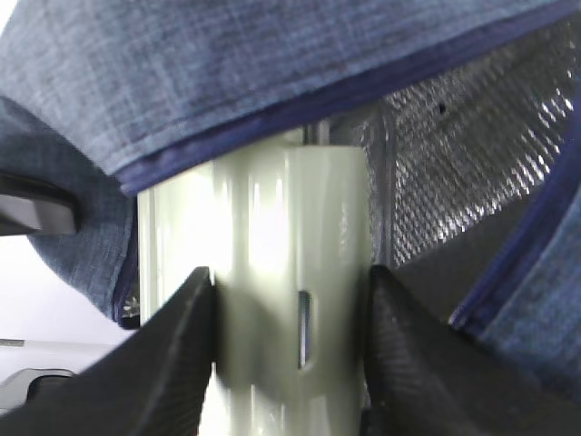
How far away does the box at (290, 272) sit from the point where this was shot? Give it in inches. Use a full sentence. The box at (290, 272) lies at roughly 3.6 inches from the camera.
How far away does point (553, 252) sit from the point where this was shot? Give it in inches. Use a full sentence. Point (553, 252) lies at roughly 3.0 inches from the camera.
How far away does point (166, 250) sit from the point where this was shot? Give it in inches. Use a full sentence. Point (166, 250) lies at roughly 5.2 inches from the camera.
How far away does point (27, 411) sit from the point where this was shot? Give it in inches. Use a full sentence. Point (27, 411) lies at roughly 2.4 inches from the camera.
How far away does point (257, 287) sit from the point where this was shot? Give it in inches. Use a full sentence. Point (257, 287) lies at roughly 3.7 inches from the camera.
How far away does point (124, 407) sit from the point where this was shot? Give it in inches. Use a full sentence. Point (124, 407) lies at roughly 2.4 inches from the camera.
